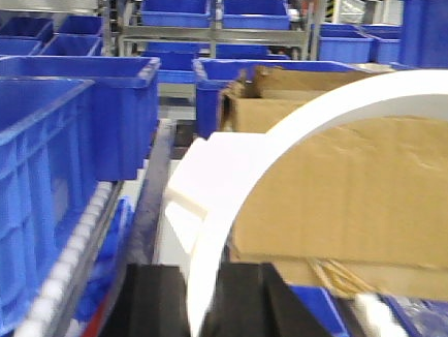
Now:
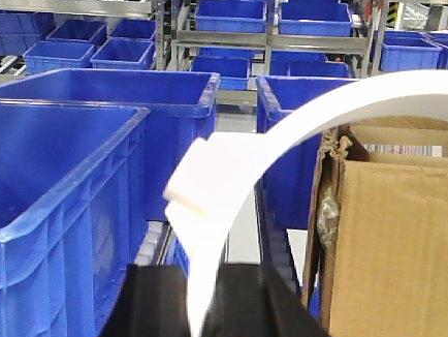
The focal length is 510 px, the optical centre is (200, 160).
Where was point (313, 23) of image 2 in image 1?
[254, 17]
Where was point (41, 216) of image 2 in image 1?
[11, 135]
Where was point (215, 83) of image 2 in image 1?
[154, 64]
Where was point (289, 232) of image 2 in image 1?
hidden
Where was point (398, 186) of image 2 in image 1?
[276, 114]
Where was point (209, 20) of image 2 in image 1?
[154, 15]
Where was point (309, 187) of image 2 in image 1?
hidden
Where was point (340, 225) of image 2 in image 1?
hidden
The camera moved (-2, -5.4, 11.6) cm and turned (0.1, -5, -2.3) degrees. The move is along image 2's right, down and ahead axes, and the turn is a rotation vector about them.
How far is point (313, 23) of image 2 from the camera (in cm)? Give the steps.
Match in image 1: (254, 17)
Lens distortion: small
With the camera's turn undone = (254, 17) rotated by (-0.1, 5, 2.3) degrees = (305, 19)
Disparity in x = 305 - 313 = -8 px, too small to triangulate
Depth ≈ 240.9 cm
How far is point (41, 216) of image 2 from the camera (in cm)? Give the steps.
Match in image 1: (11, 135)
Lens distortion: small
With the camera's turn undone = (11, 135) rotated by (-0.1, 5, 2.3) degrees = (61, 130)
Disparity in y = 130 - 216 = -86 px
Pixels from centre = 130 - 160 = -30 px
Depth = (focal length · move down - pixels from centre · move ahead) / disparity = (510 · (-5.4) - (-30) · 11.6) / (-86) = (-2754 - (-348)) / (-86) = -2406 / (-86) = 28.0 cm
